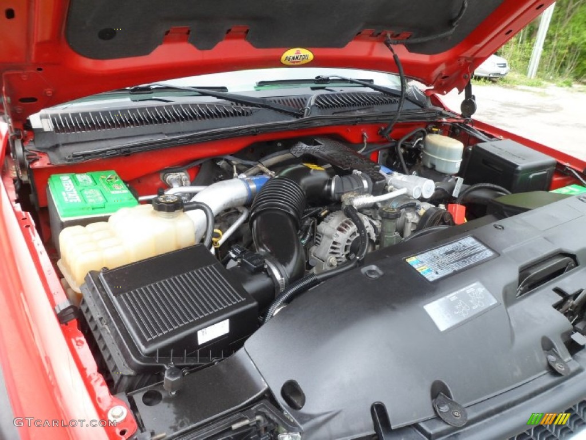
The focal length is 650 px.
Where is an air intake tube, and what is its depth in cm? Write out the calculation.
Location: (279, 228)
Edges: (276, 177), (283, 287)
Size in the image = √((283 − 276)² + (287 − 177)²) = 110 px
True size ≈ 27.3 cm
Distance from the camera = focal length × true size / size in the image = 650 × 27.3 / 110 = 161.3 cm
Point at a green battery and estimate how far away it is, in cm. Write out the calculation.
Location: (86, 199)
Edges: (49, 209), (127, 188)
Size in the image = √((127 − 49)² + (209 − 188)²) = 81 px
True size ≈ 19.6 cm
Distance from the camera = focal length × true size / size in the image = 650 × 19.6 / 81 = 157.3 cm
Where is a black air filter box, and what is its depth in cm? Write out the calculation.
Location: (167, 311)
Edges: (86, 318), (257, 306)
Size in the image = √((257 − 86)² + (318 − 306)²) = 171 px
True size ≈ 33.4 cm
Distance from the camera = focal length × true size / size in the image = 650 × 33.4 / 171 = 127.0 cm
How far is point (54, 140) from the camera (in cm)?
168.1
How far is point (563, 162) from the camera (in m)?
2.191
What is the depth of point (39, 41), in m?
1.486
